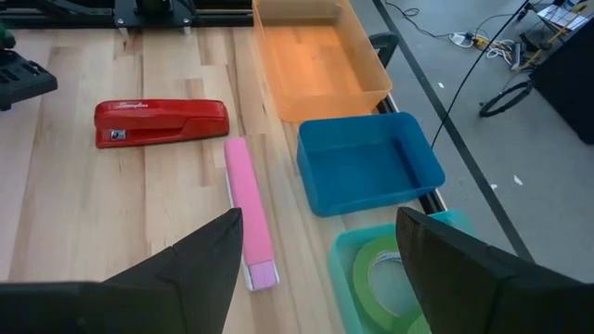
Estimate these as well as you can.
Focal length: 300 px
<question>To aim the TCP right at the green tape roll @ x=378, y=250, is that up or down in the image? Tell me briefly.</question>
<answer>Camera frame says down.</answer>
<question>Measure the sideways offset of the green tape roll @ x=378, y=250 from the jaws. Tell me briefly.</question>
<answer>My estimate is 96 mm right.</answer>
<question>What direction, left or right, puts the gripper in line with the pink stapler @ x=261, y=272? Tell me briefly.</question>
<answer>Pretty sure it's left.</answer>
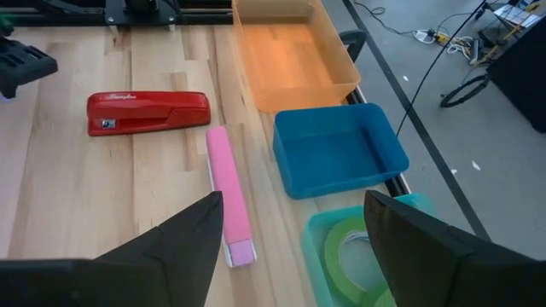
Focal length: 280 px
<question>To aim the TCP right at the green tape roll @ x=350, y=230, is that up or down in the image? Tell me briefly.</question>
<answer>Camera frame says down.</answer>
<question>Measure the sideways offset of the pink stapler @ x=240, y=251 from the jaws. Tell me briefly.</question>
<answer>My estimate is 48 mm left.</answer>
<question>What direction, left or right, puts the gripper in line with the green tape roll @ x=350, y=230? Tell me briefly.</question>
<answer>Pretty sure it's right.</answer>
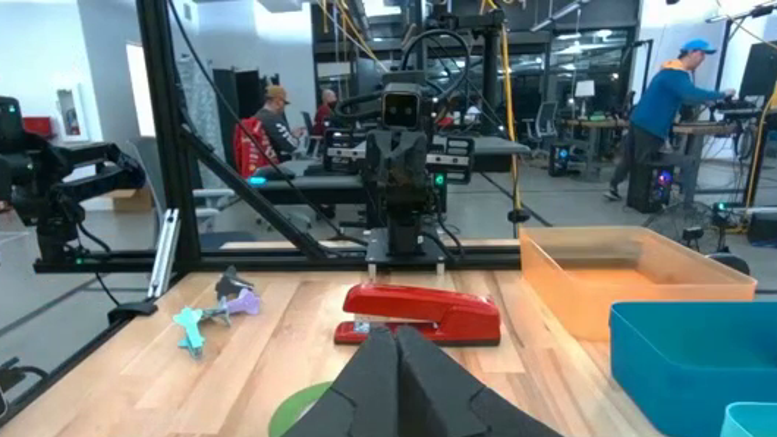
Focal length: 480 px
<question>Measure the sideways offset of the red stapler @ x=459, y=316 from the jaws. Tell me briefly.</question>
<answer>My estimate is 108 mm right.</answer>
